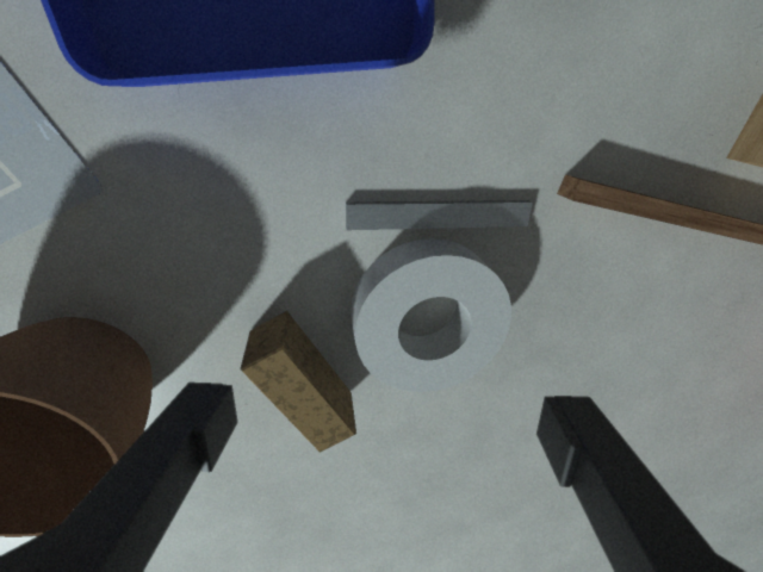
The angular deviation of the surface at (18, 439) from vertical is 10°.
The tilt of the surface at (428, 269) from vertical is 90°.
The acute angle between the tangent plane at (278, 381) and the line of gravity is 90°.
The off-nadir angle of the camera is 29°.
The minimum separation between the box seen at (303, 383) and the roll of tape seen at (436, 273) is 1.9 cm.
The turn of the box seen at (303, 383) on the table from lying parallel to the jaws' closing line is 62°.
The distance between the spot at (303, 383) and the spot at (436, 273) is 6.8 cm.
